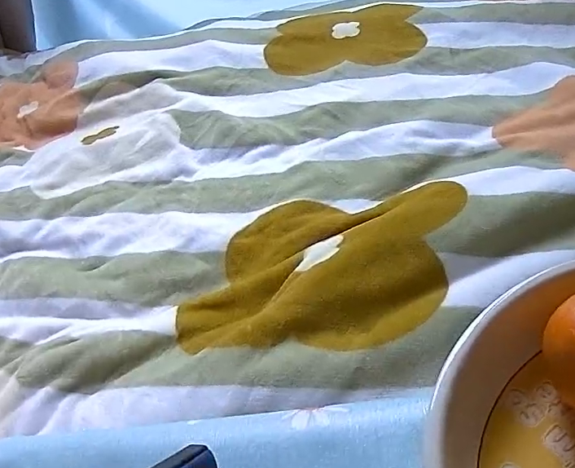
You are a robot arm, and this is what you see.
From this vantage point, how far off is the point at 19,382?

555 mm

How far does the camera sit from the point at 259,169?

761 mm

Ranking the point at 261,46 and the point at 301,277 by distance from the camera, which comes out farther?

The point at 261,46

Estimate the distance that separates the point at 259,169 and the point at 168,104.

241 mm

